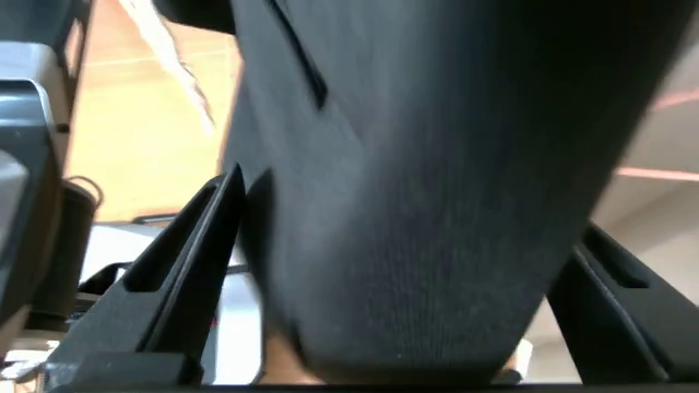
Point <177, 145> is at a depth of 132 cm.
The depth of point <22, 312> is 30 cm.
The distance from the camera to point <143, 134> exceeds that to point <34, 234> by 102 cm.
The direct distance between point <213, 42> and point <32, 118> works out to 137 cm.
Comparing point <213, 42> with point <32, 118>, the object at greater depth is point <213, 42>.
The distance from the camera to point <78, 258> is 40 cm.
